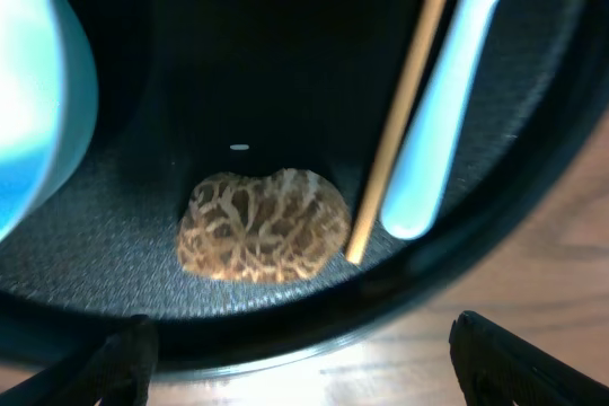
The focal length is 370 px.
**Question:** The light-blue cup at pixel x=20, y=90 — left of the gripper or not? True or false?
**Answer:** true

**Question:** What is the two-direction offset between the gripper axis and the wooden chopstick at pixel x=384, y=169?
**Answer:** 3.1 centimeters to the right; 2.2 centimeters up

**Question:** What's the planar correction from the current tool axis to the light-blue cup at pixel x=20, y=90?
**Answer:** 9.9 centimeters to the left; 5.2 centimeters up

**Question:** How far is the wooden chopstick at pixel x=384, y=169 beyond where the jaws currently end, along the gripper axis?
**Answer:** 6.2 centimeters

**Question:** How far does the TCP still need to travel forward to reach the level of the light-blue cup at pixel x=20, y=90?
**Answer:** 6.0 centimeters

